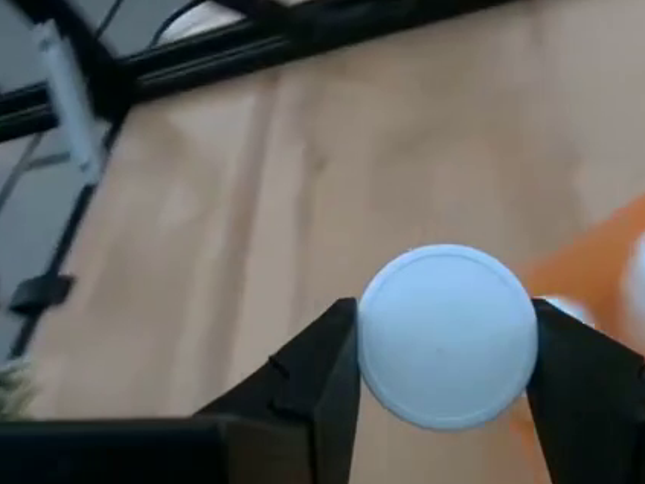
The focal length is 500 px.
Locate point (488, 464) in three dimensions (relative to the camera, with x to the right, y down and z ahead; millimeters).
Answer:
(83, 111, 237)

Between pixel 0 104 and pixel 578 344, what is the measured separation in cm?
72.2

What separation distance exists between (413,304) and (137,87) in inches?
21.31

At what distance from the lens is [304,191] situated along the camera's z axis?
39.3cm

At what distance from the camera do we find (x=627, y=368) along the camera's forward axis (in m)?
0.07

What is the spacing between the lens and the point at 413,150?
371 millimetres

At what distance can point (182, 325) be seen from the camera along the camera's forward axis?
365 millimetres

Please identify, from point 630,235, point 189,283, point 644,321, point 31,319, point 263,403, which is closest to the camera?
point 263,403

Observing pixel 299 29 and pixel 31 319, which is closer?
pixel 31 319

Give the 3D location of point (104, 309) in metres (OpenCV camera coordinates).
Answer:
(-0.165, 0.051, 0.406)

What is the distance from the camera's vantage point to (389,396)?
91mm

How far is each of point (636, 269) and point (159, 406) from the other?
0.29 m

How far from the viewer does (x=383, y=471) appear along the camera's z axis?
257 mm

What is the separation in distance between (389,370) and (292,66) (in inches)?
17.93

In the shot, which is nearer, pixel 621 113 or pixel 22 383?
pixel 22 383

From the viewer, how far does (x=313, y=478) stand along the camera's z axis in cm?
6.4

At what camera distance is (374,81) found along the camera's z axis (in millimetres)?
436

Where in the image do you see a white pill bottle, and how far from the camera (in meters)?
(447, 335), 0.090 meters
